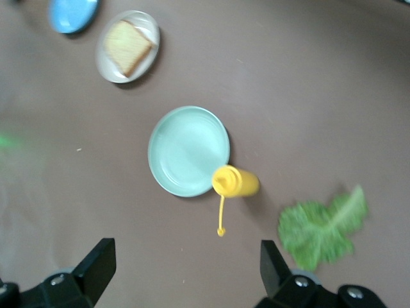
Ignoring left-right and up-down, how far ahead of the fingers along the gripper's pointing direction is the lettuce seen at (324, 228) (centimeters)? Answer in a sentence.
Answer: In the pointing direction, the distance still to close between the jaws and the lettuce seen at (324, 228) is 24.7 cm.
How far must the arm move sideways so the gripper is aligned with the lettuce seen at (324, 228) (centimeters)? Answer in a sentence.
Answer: The horizontal offset in the image from the tool tip to the lettuce seen at (324, 228) is 21.5 cm right.
